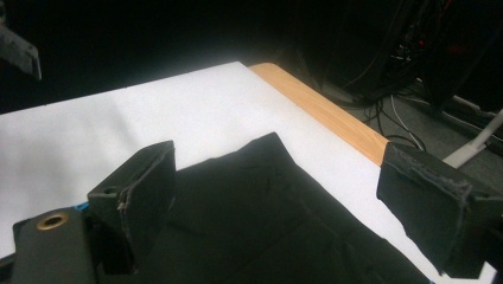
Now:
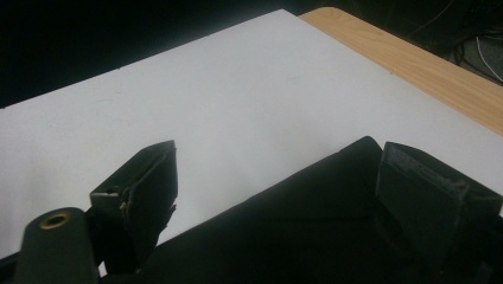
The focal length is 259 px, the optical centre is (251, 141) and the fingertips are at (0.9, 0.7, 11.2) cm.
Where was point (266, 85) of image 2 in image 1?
[223, 107]
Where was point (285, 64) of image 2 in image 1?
[236, 95]
